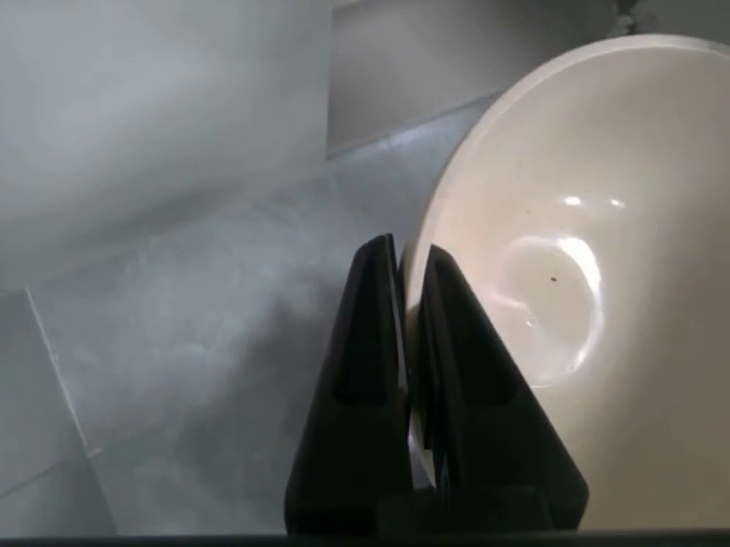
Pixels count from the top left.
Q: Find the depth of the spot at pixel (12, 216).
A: 0.384 m
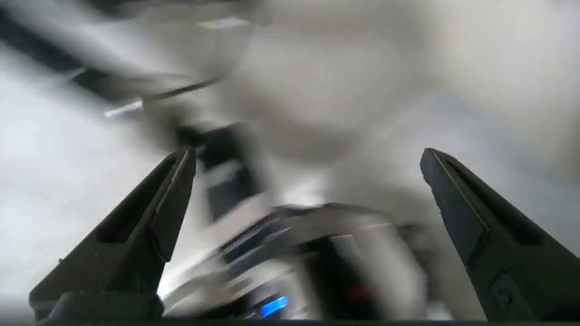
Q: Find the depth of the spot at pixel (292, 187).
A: 1.041 m
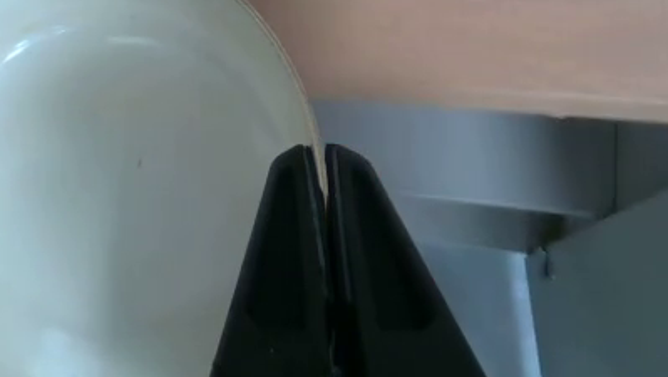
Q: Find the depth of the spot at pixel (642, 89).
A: 0.183 m
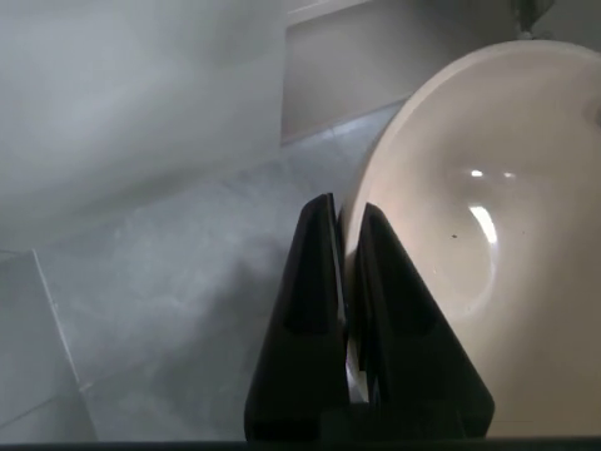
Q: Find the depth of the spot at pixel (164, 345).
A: 0.667 m
